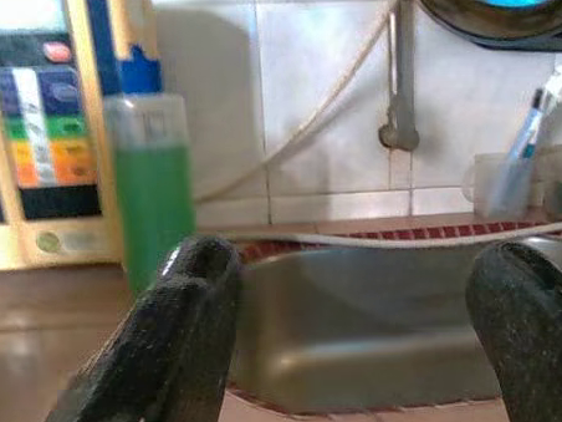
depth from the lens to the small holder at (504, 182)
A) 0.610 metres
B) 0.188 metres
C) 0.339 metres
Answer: A)
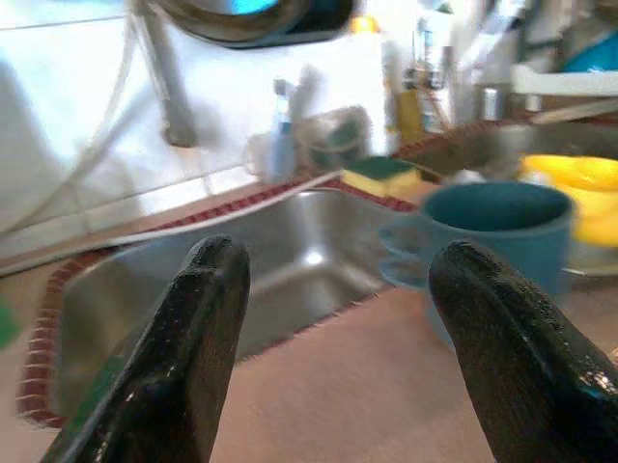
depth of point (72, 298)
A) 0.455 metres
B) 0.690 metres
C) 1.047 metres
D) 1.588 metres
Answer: A)
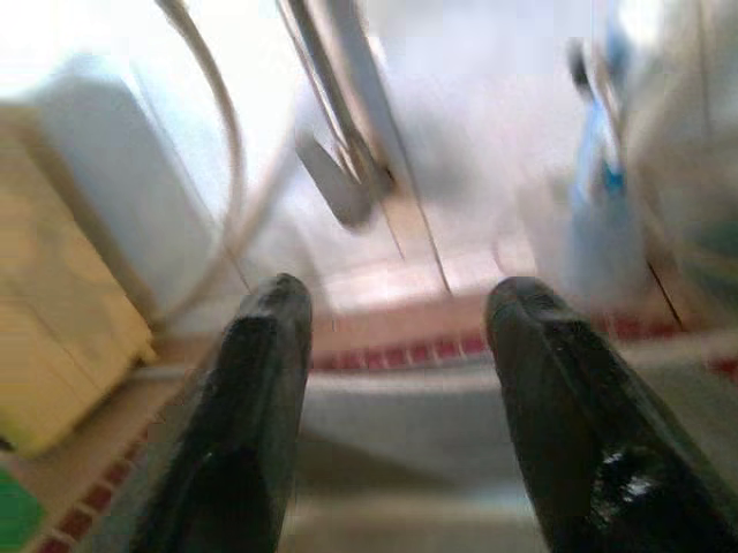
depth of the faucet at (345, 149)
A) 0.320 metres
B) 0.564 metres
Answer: A)
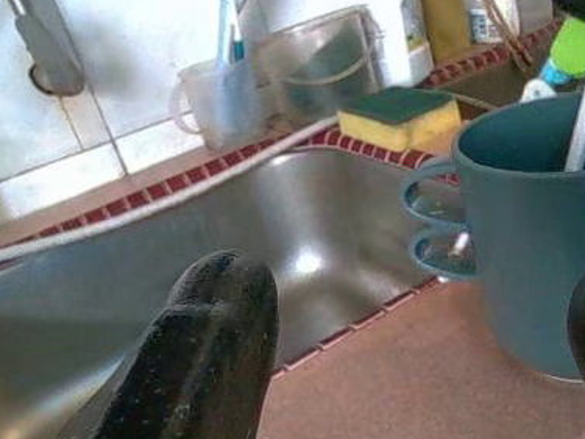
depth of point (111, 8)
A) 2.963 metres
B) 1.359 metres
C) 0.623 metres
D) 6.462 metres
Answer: C)
